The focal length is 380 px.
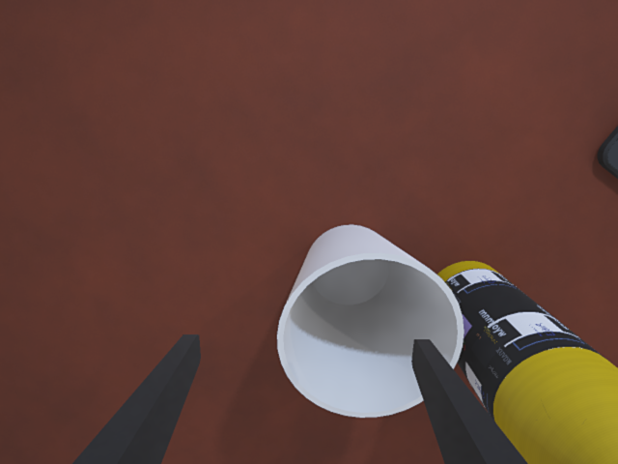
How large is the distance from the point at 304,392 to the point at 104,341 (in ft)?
0.609

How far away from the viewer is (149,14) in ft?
0.764

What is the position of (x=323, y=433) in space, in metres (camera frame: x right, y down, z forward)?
(0.013, 0.169, 0.322)

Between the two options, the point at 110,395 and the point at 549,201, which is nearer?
the point at 549,201

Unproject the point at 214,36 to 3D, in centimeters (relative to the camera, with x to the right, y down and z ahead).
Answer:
(-5.8, -12.0, 23.6)

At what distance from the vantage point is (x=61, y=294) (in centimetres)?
28.5

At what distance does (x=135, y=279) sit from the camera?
282 mm

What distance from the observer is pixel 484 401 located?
19.5cm

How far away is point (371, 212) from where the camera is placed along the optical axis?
26.9cm

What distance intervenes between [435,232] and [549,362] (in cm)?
12.1

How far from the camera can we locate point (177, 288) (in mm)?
284

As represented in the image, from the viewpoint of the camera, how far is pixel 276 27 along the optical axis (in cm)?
23.5

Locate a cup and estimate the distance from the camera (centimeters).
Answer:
(364, 324), 26.2 centimeters

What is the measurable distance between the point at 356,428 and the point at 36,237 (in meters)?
0.288

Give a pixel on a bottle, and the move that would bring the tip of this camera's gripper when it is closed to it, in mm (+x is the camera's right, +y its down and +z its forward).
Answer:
[534,372], offset (99, 22, 39)

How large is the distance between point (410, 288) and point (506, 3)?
18.2cm

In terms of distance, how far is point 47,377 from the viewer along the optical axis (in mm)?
305

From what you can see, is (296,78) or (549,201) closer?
(296,78)

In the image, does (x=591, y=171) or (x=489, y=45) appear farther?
(x=591, y=171)
